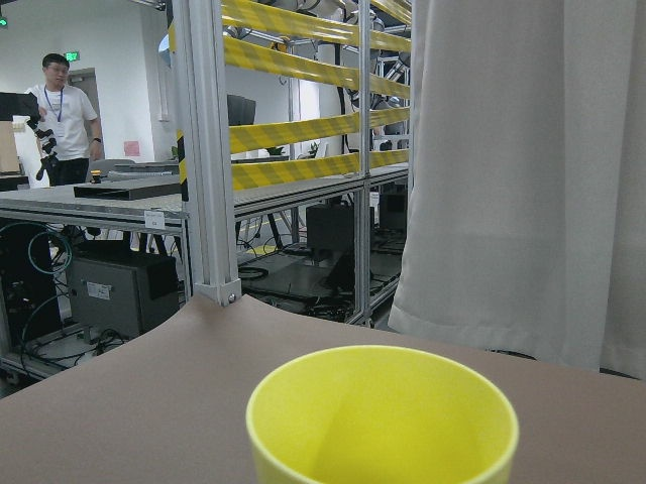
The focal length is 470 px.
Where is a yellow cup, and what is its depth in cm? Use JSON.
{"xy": [462, 422], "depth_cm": 15.7}
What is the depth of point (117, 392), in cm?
32.4
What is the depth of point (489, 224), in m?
0.927
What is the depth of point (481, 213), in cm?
92.8
